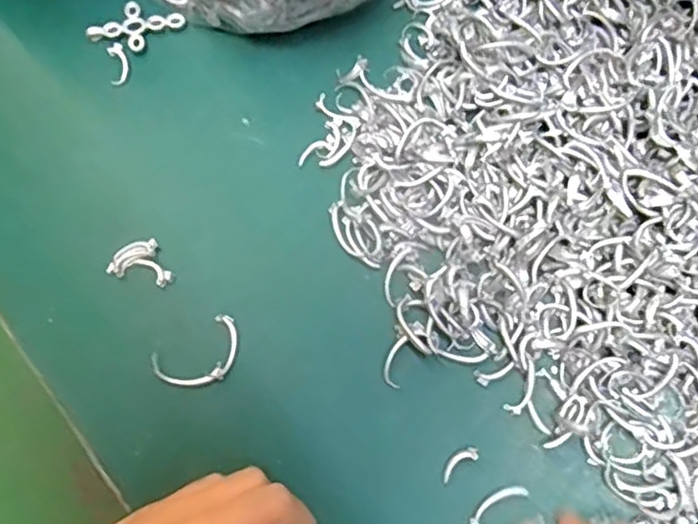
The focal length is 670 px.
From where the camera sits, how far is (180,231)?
327mm

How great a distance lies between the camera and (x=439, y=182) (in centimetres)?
33.5

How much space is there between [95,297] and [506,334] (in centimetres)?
19.6

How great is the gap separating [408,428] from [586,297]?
106mm

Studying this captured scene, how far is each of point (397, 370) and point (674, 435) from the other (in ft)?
0.434

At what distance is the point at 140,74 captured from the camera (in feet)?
1.133

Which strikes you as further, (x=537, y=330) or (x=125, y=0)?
(x=125, y=0)

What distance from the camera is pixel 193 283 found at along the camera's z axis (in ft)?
1.055

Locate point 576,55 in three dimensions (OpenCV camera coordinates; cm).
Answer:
(11.7, -10.6, 34.3)

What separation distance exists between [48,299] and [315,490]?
0.153 metres

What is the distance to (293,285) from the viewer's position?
0.322m

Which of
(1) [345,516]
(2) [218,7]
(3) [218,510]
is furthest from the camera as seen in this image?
(2) [218,7]

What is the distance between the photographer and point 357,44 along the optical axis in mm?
355

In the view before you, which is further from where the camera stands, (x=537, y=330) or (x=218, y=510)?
(x=537, y=330)

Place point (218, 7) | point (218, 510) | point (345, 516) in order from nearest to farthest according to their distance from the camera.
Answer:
point (218, 510)
point (345, 516)
point (218, 7)

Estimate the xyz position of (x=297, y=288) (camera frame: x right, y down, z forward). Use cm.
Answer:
(-2.5, 1.3, 32.2)

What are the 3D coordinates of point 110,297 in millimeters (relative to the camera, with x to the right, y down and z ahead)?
(-114, 17, 317)

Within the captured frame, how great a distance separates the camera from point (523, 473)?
0.998ft

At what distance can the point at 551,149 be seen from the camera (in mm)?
333

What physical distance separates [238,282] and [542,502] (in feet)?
0.566

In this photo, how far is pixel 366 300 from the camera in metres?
0.320

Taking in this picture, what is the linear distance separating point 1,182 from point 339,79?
0.176m
